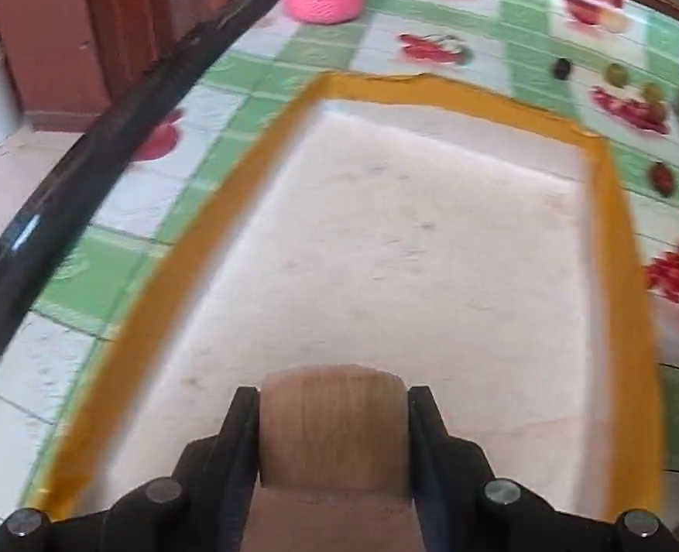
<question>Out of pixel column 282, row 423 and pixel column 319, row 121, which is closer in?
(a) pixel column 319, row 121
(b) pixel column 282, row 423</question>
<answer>(b)</answer>
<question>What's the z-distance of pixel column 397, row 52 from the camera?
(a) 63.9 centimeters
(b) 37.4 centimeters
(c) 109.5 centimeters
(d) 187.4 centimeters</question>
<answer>(b)</answer>
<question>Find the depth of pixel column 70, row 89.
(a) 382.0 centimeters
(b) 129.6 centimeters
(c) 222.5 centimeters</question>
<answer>(b)</answer>
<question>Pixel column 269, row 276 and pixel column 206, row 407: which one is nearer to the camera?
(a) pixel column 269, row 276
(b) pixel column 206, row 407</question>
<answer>(b)</answer>
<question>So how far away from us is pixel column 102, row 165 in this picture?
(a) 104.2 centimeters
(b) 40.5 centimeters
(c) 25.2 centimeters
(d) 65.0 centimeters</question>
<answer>(c)</answer>
